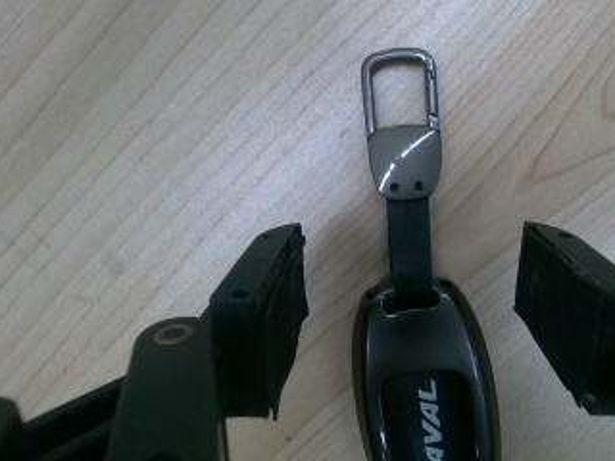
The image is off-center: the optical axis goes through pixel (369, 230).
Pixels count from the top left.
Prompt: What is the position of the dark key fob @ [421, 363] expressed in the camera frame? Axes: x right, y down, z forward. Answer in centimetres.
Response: (1.5, 3.7, 11.5)

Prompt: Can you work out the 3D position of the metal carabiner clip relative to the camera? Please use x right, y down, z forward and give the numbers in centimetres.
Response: (1.0, -2.4, 11.7)

